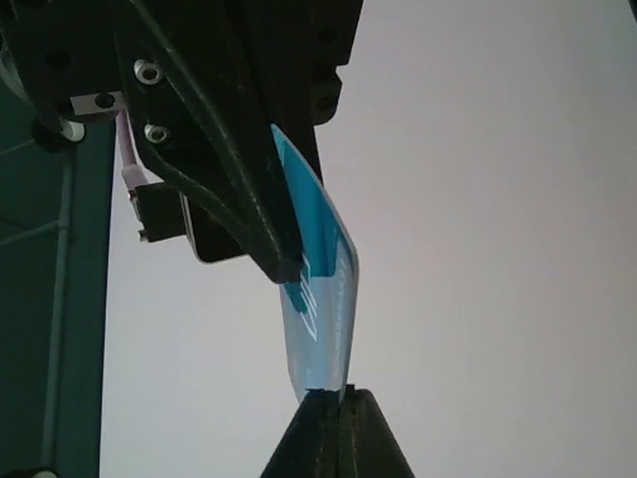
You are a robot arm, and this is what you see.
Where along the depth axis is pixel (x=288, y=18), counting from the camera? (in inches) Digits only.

4.7

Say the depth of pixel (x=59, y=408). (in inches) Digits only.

78.5

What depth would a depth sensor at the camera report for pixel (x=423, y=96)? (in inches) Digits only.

28.5

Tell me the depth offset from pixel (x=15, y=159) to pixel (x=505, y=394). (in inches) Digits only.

-65.7

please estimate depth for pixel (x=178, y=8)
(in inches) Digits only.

4.3

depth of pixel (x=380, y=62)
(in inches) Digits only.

30.4

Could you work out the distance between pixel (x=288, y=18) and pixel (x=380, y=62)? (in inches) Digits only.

27.5

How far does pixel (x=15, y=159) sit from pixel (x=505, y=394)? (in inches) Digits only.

92.6

